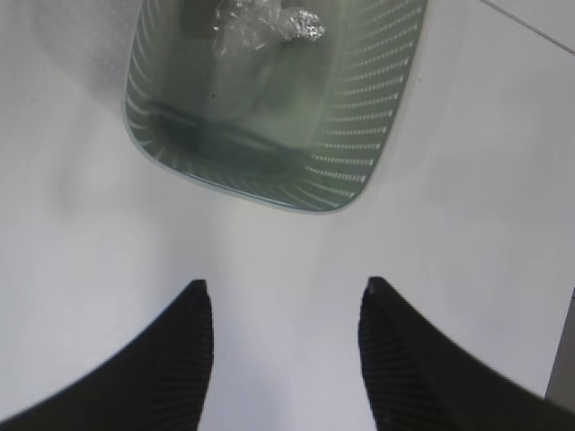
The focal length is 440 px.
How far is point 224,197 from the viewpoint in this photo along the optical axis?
331 mm

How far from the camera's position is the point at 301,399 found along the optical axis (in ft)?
1.18

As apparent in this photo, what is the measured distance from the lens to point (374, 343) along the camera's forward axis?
0.11 m

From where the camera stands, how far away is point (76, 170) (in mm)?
299

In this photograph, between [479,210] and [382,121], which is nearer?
[382,121]

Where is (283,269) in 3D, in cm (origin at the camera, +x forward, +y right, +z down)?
(34.9, -0.5, 5.7)

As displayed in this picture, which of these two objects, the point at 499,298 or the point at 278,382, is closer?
the point at 278,382

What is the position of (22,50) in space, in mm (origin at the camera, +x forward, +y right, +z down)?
(286, -172, -95)

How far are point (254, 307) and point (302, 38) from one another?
0.21 metres

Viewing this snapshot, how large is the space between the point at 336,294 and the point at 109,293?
0.17m

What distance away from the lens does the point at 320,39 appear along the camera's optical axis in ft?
1.13

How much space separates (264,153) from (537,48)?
0.928 feet

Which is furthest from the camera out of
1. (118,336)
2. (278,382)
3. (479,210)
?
(479,210)

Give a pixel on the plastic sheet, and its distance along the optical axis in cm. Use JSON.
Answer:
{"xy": [260, 26], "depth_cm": 30.2}

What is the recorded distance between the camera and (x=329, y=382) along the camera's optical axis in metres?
0.37

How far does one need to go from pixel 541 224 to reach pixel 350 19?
0.27m

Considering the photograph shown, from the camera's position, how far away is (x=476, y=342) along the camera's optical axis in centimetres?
41.3

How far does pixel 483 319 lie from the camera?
0.41 m
